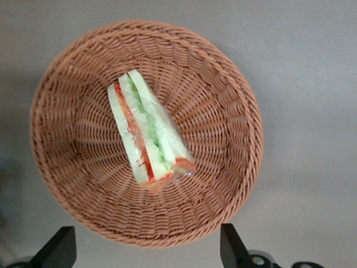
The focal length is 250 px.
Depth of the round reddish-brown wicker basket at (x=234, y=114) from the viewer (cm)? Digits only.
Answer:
31.3
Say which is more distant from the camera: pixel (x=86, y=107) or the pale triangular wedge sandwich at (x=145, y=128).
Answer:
pixel (x=86, y=107)
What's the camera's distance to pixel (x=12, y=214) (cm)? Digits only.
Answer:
41.8
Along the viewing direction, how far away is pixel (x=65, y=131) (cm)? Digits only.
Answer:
34.9
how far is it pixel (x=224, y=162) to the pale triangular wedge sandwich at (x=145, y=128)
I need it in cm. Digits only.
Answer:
14.3
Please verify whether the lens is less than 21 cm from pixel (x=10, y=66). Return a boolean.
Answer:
False
